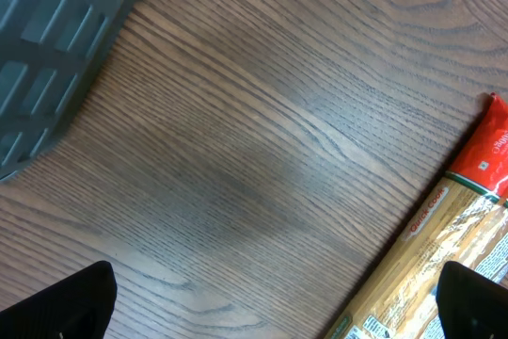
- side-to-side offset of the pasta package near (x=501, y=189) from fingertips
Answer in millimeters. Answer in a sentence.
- Centering the tool tip on the pasta package calls for a sideways translation of 165 mm right.
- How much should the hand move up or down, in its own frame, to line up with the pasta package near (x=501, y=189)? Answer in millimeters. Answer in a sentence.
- The gripper's vertical error to the pasta package near (x=501, y=189), expressed in its own frame, is 36 mm down.
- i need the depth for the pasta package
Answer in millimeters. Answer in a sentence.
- The range from the camera to the pasta package is 217 mm.
